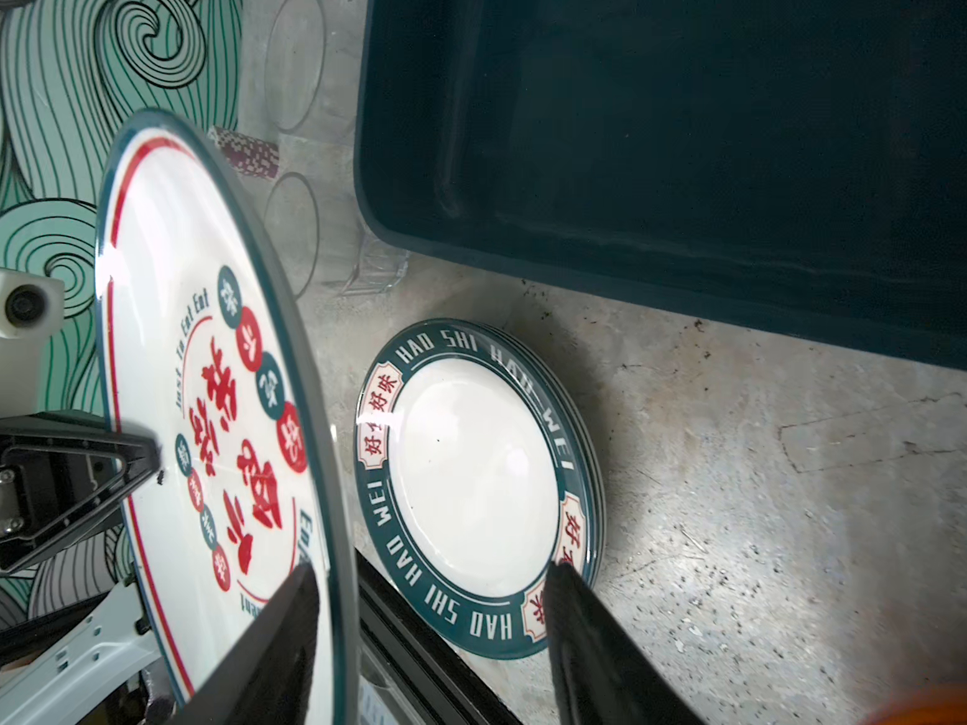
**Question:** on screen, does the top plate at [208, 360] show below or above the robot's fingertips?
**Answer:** In the 2D image, the top plate at [208, 360] is above the robot's fingertips.

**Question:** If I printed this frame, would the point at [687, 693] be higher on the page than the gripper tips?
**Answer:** No.

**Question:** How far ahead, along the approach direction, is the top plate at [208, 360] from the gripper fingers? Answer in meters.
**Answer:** Something like 0.071 m.

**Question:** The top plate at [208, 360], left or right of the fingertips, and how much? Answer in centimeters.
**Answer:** Approximately 7.8 cm left.

